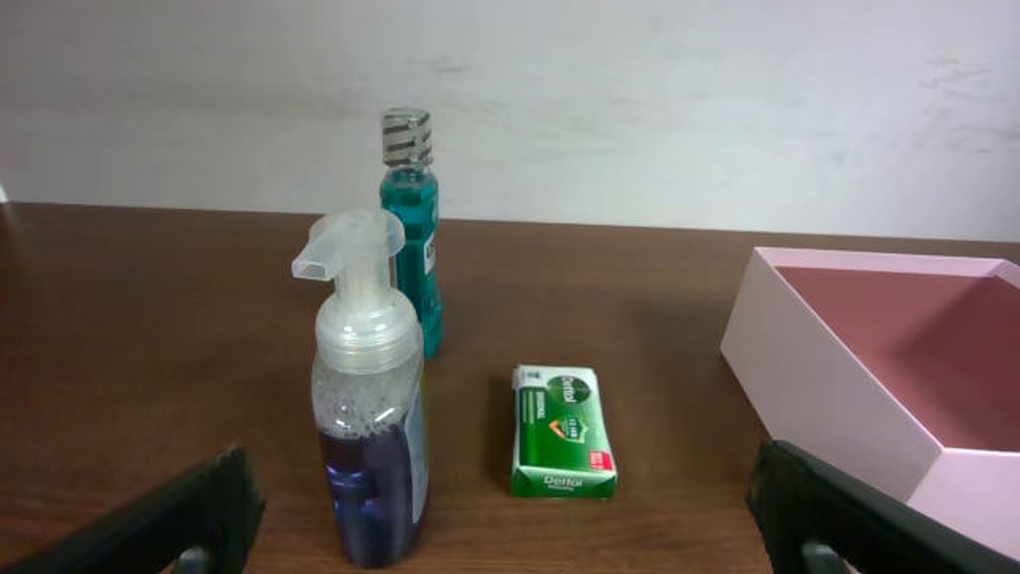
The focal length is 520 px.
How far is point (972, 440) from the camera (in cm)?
34.4
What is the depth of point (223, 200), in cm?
62.2
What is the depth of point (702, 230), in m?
0.640
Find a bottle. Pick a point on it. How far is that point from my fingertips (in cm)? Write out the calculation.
Where the fingertips would meet: at (506, 471), depth ≈ 9.5 cm
Bottle: at (370, 361), depth ≈ 19.8 cm
Forward = object depth − fingertip depth = 19.8 − 9.5 = 10.3 cm
Right of the fingertips ≈ -5.3 cm
Down from the fingertips ≈ -0.6 cm
Straight-line distance = √(forward² + right² + down²) = √(10.3² + (-5.3)² + (-0.6)²) = 11.6 cm
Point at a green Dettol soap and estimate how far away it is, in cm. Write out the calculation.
Pixel: (564, 464)
Edges: (517, 431), (607, 432)
Size in the image = √((607 − 517)² + (432 − 431)²) = 90 px
Actual size ≈ 5.2 cm
Distance = focal length × actual size / size in the image = 520 × 5.2 / 90 = 30.0 cm
